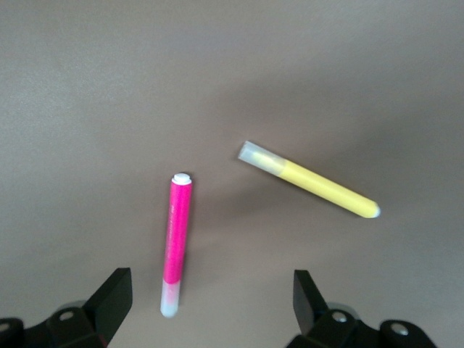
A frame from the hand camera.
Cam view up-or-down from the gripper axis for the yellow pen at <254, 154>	Up.
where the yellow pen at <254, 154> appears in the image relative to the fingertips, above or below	Above.
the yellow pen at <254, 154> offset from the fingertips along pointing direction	3 inches.
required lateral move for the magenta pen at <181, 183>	Left.
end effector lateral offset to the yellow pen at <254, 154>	1 inch to the right.
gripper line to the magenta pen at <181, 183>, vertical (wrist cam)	2 inches up.
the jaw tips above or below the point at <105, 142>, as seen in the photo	Below.
